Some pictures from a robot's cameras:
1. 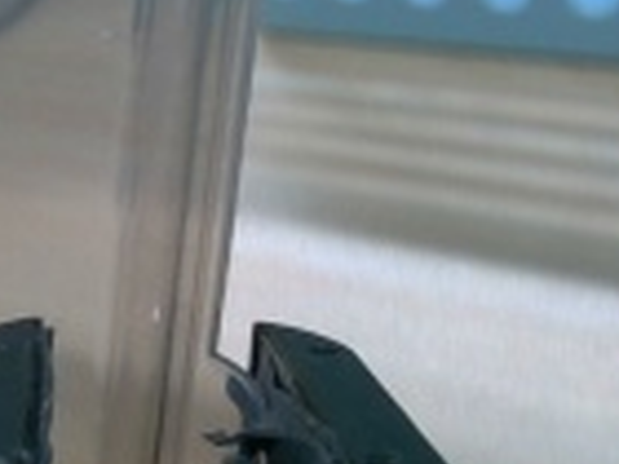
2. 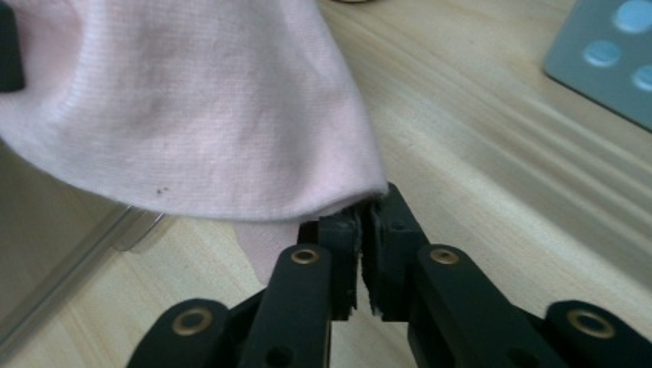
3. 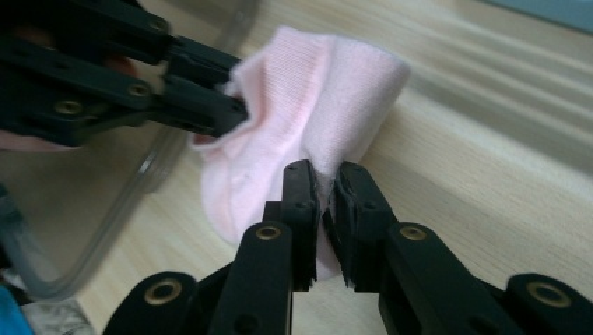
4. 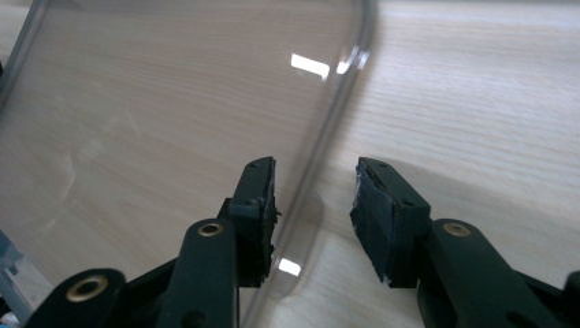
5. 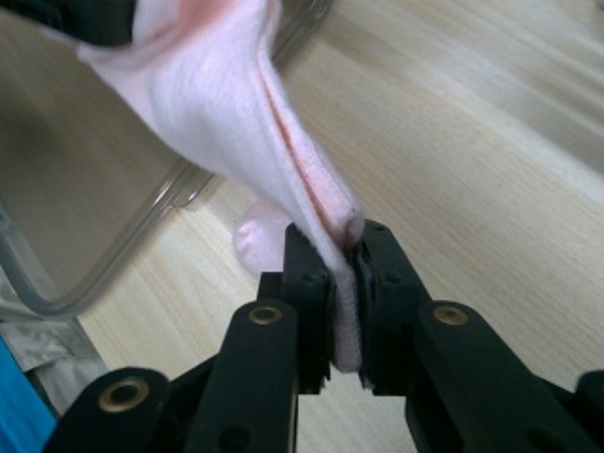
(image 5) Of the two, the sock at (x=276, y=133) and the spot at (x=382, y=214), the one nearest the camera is the sock at (x=276, y=133).
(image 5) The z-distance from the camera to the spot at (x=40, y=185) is 23.0 centimetres.
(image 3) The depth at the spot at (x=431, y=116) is 12.5 centimetres.
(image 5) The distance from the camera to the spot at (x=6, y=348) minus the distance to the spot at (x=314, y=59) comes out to 8.0 centimetres.
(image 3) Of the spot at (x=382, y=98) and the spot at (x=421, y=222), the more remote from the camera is the spot at (x=421, y=222).
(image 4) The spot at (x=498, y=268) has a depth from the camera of 5.4 centimetres.
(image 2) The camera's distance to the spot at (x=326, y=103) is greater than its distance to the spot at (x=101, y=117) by 2.6 centimetres.
